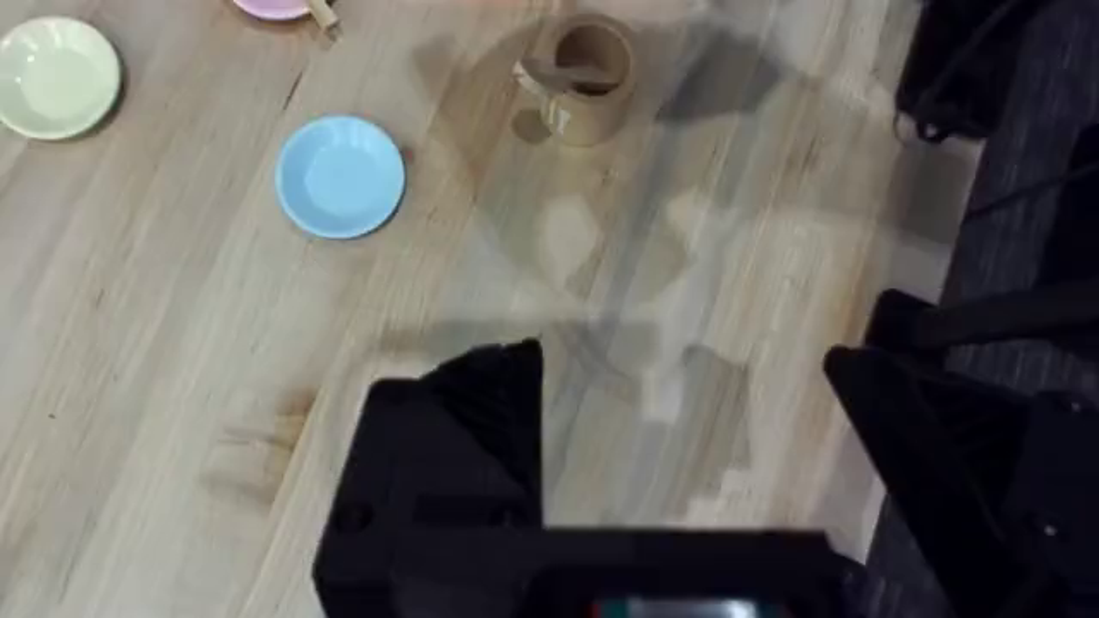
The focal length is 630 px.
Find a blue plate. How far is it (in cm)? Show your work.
Position in the image: (340, 165)
Edges: (277, 177), (404, 177)
Apparent size = 404 - 277 = 127 px
Actual size ≈ 7.8 cm
Depth = focal length · actual size / apparent size = 630 · 7.8 / 127 = 38.7 cm
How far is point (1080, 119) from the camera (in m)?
1.173
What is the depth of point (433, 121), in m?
0.410
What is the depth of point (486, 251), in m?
0.403
